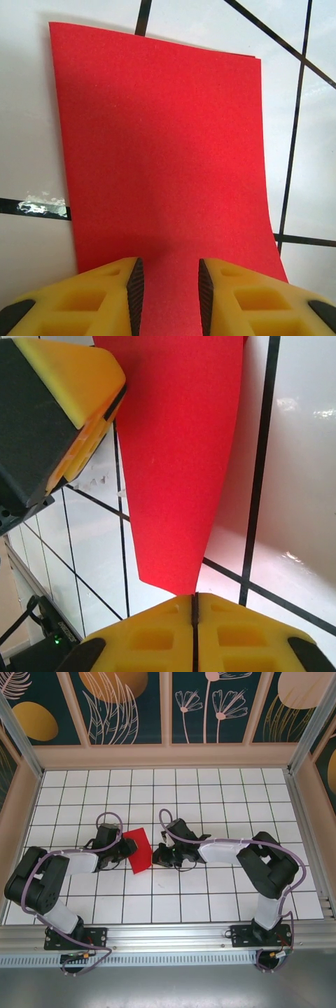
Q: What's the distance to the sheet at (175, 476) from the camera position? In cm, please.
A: The distance from the camera to the sheet at (175, 476) is 13 cm.
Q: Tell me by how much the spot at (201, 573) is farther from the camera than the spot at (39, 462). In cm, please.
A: Compared with the spot at (39, 462), the spot at (201, 573) is farther from the lens by 4 cm.
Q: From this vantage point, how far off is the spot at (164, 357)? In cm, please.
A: The estimated depth of the spot at (164, 357) from the camera is 12 cm.
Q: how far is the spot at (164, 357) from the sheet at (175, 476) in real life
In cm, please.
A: The actual distance between the sheet at (175, 476) and the spot at (164, 357) is close to 5 cm.
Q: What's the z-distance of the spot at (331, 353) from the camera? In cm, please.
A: Looking through the camera, the spot at (331, 353) is about 7 cm away.
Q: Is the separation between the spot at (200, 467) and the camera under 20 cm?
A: yes
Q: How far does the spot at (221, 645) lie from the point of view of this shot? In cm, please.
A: The camera sees the spot at (221, 645) at a depth of 7 cm.
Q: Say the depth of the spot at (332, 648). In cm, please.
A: The distance between the lens and the spot at (332, 648) is 10 cm.
